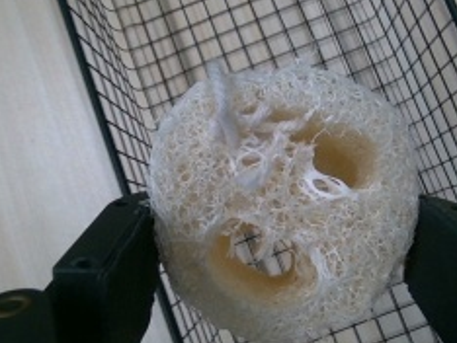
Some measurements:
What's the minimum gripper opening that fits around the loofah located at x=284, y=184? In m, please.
Looks like 0.048 meters.
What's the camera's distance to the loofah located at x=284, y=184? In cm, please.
It's 7.5 centimeters away.
